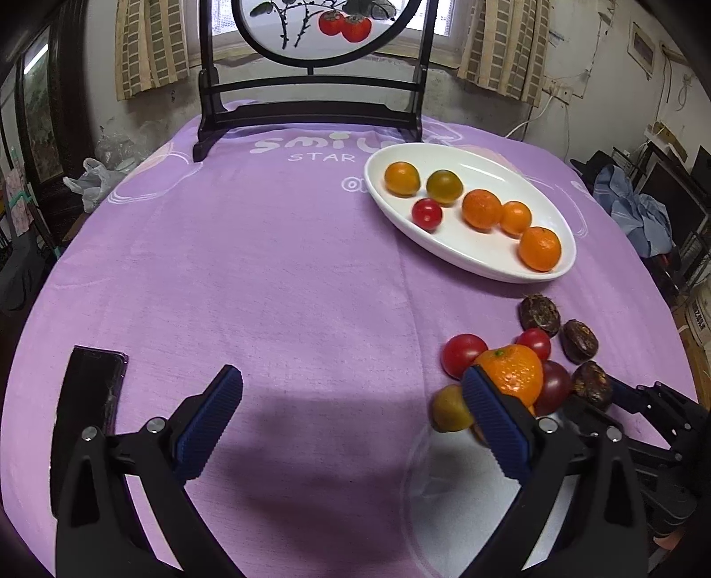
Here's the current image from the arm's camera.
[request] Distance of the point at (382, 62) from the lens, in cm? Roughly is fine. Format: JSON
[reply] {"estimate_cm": 72}
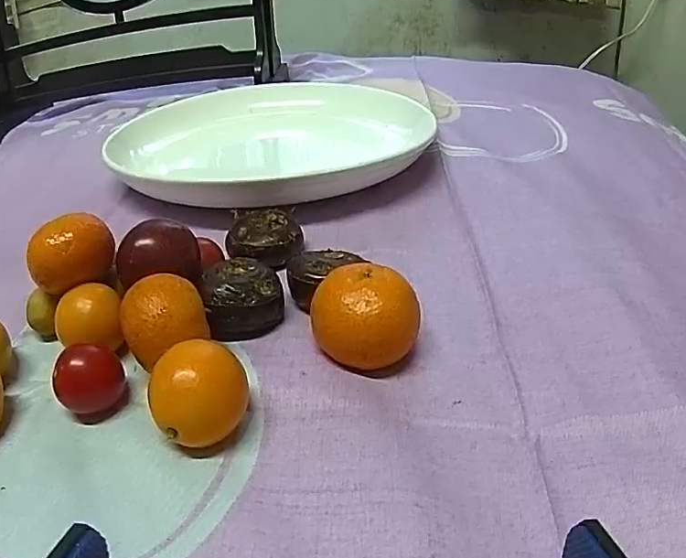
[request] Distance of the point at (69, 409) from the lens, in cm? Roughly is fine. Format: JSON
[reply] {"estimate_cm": 21}
